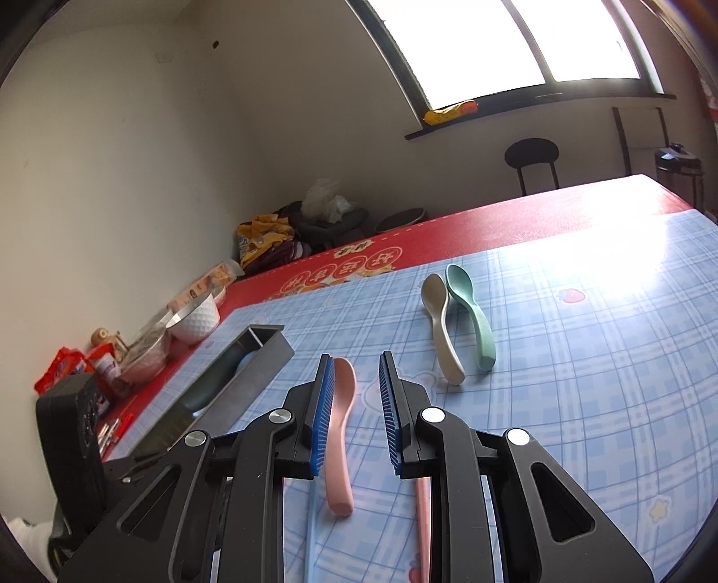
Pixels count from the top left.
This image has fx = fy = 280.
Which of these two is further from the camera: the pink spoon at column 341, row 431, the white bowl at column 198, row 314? white bowl
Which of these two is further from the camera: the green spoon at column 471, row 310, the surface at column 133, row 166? surface at column 133, row 166
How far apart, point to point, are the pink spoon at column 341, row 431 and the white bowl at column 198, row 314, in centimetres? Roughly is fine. 50
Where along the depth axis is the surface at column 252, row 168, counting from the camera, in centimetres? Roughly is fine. 130
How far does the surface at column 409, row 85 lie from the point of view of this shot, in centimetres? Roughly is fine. 98
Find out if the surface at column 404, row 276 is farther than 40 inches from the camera no
